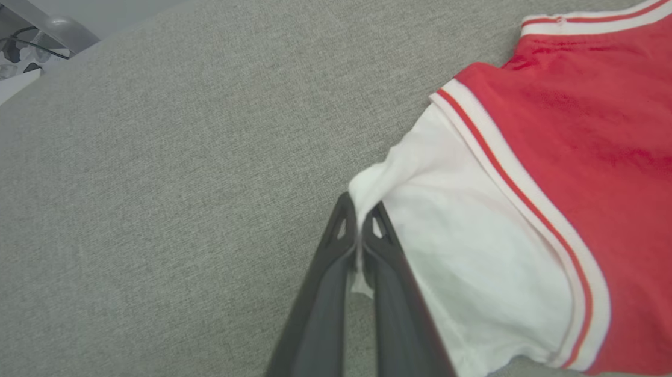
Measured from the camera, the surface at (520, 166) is 14 centimeters away.
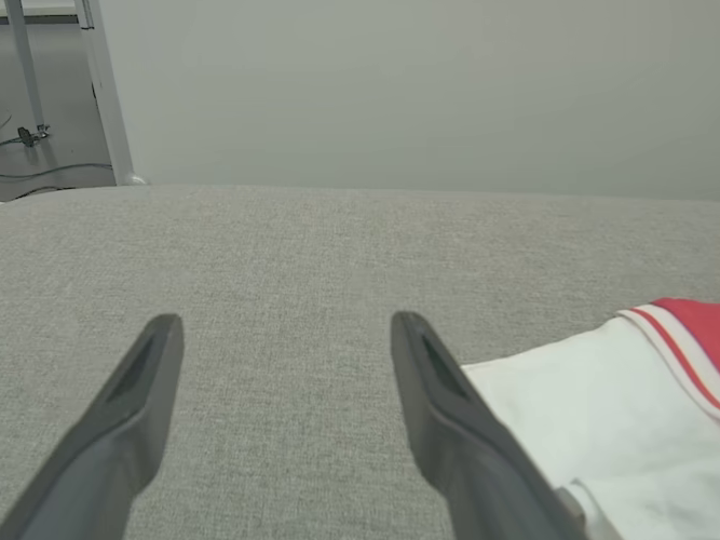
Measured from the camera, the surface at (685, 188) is 63 centimeters away.
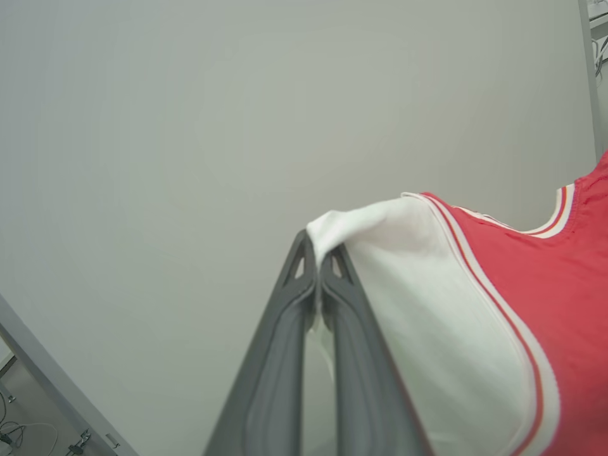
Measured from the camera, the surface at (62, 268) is 47 centimeters away.
